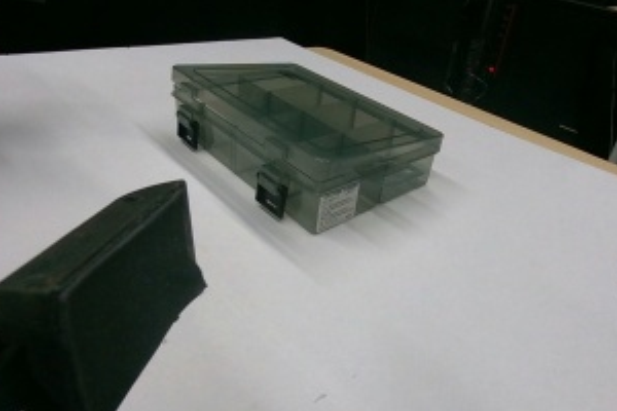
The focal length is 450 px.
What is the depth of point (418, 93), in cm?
66.0
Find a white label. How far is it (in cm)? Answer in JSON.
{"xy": [338, 206], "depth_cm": 29.6}
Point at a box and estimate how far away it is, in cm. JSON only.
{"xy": [328, 153], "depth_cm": 27.9}
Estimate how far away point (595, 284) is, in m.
0.294
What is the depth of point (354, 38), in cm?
158.1
